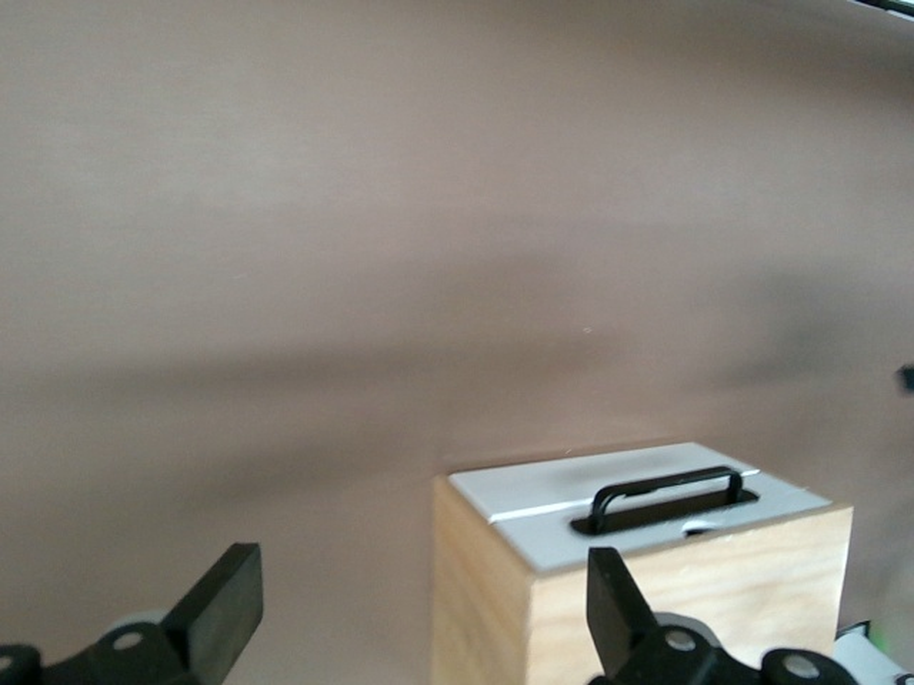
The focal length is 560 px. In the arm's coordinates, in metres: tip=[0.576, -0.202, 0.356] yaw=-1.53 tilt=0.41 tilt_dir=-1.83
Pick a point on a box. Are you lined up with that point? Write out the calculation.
Box: pixel (747, 560)
Where the gripper would land: (294, 344)
Error right in the picture: about 0.333 m
Error up in the picture: about -0.181 m
Picture right, in the arm's axes = (cos(yaw), sin(yaw)) = (cos(-1.53), sin(-1.53)) = (0.041, -0.999)
Picture up, in the arm's axes = (-sin(yaw), cos(yaw)) = (0.999, 0.041)
Move = error right * picture right + error up * picture up = 0.333 * (0.041, -0.999) + (-0.181) * (0.999, 0.041) = (-0.167, -0.340) m
Goal = tip + move = (0.576, -0.202) + (-0.167, -0.340) = (0.409, -0.542) m
Length of the move = sqrt((-0.167)^2 + (-0.340)^2) = 0.379 m
Lined up (within 0.02 m)? 0.379 >= 0.02, so no
